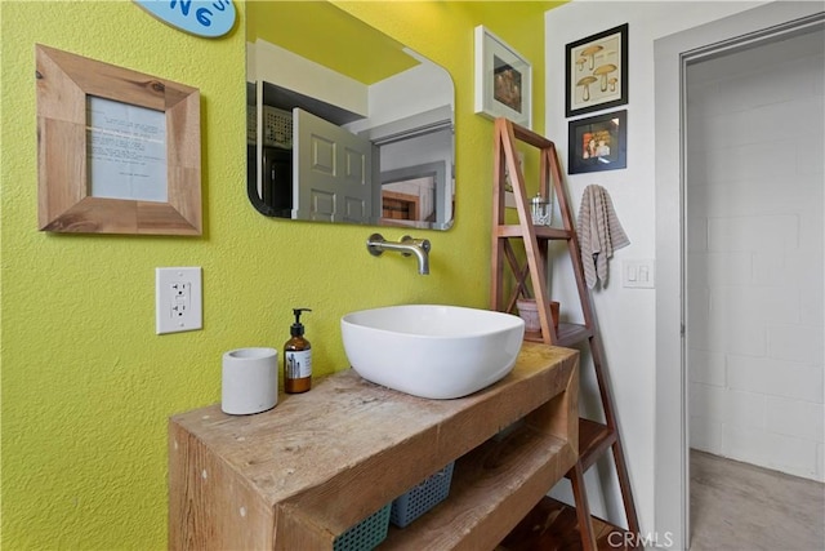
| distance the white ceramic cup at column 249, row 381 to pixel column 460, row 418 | 347 mm |
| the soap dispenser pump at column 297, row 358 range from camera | 850 mm |
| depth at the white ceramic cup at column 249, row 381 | 753 mm |
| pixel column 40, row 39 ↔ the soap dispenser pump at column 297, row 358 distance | 609 mm |
